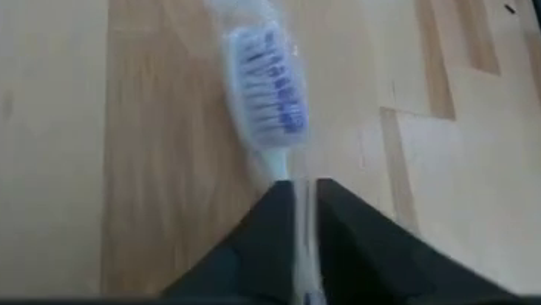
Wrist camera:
From the viewpoint of this photo, point (x=317, y=139) is 14 centimetres away.
From the viewpoint of this photo, the wrapped toothbrush near (x=265, y=86) is 12 centimetres away.
In terms of distance to the camera, between point (x=287, y=131) and point (x=487, y=185) the larger belongs to point (x=487, y=185).
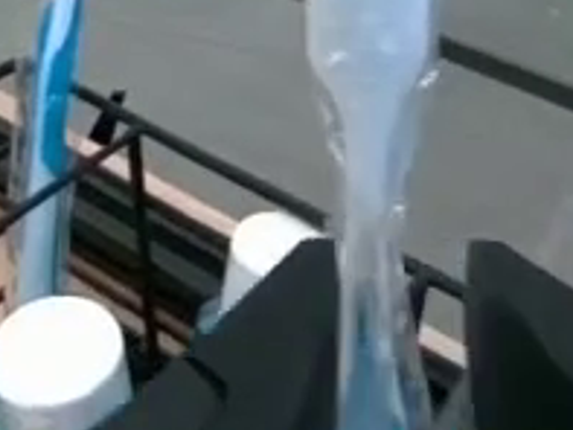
From the viewpoint of this photo, the wrapped white brush handle near (x=365, y=143) is 11 centimetres away.
From the viewpoint of this photo, point (x=254, y=74) is 183 centimetres away.
In terms of distance to the camera, between point (x=484, y=120) and point (x=394, y=65) the larger belongs to point (x=484, y=120).
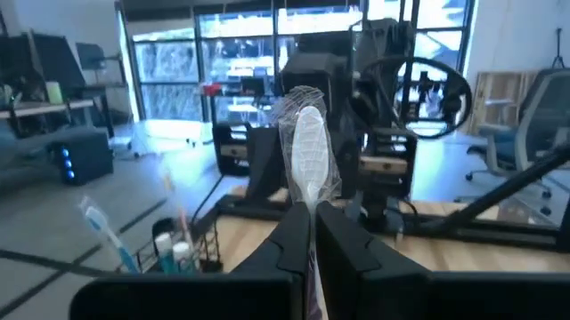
From the viewpoint of this photo, the wrapped toothbrush near (x=308, y=152) is 12 centimetres away.
From the viewpoint of this photo, point (x=224, y=138) is 29 centimetres away.
In terms of distance to the camera, between point (x=512, y=80) and point (x=56, y=209) the larger belongs to point (x=512, y=80).
